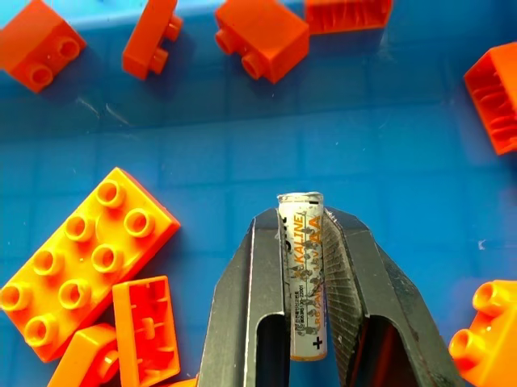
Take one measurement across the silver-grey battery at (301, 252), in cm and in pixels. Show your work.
Physical span ≈ 5.0 cm
Opposite edges: (300, 193), (304, 360)
Span in the image = √((304 - 300)² + (360 - 193)²) = 167 px
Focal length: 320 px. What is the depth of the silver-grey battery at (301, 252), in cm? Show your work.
Depth = focal length · physical span / span in the image = 320 · 5.0 / 167 = 9.6 cm
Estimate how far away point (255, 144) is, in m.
0.13
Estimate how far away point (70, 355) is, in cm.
10.2
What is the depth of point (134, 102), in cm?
14.3
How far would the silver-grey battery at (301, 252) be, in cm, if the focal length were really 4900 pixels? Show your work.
Depth = focal length · physical span / span in the image = 4900 · 5.0 / 167 = 146.7 cm
